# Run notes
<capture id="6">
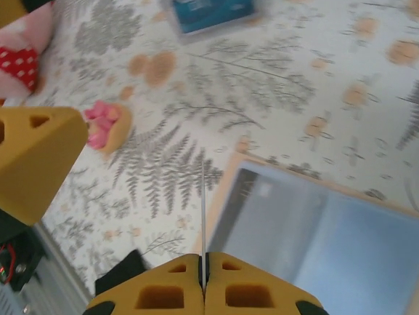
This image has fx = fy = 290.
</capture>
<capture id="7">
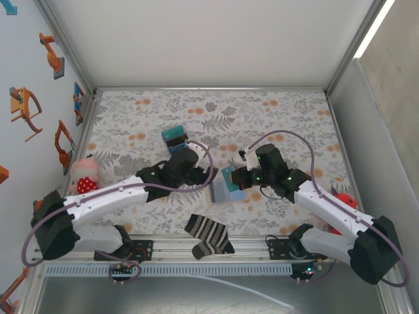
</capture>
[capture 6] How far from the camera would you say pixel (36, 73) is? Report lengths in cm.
49.1cm
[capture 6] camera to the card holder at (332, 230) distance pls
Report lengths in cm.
19.6cm
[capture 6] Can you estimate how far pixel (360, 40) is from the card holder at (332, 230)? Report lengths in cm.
14.8cm
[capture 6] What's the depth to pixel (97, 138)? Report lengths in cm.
32.0cm
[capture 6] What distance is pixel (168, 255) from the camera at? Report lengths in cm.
26.6cm
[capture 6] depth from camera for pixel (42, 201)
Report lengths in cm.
9.7cm
